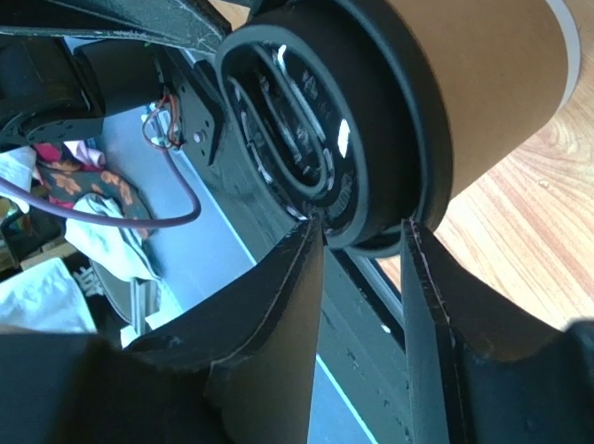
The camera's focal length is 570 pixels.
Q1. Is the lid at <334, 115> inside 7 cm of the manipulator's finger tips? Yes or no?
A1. Yes

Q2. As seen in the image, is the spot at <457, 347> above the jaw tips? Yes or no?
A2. No

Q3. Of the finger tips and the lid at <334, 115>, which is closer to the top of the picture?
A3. The lid at <334, 115>

